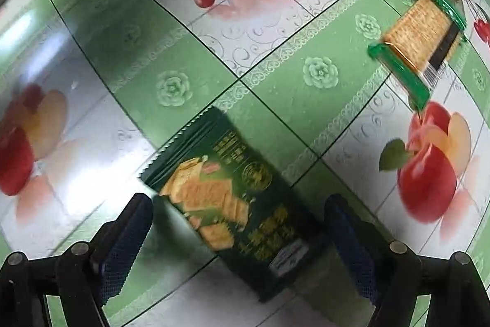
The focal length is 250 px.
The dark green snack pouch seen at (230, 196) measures 50 mm across.
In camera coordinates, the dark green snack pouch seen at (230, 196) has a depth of 121 mm.
